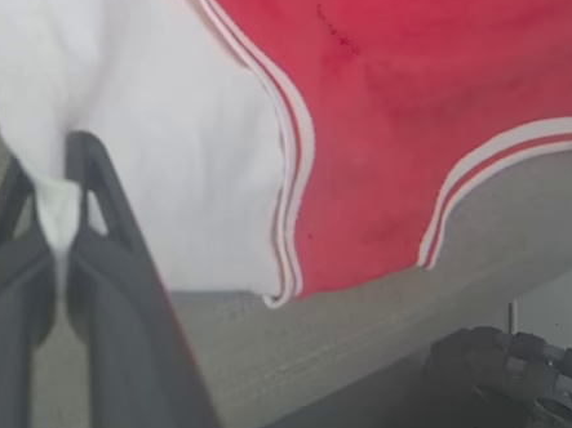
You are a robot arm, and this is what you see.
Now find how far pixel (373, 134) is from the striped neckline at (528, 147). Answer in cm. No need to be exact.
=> 9
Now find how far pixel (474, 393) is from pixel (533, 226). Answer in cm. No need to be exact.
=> 29
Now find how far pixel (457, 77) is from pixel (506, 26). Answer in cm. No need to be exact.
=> 4
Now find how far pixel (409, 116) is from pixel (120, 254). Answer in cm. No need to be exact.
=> 21
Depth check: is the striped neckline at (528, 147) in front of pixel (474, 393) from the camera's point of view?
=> Yes
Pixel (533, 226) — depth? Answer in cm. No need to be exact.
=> 33
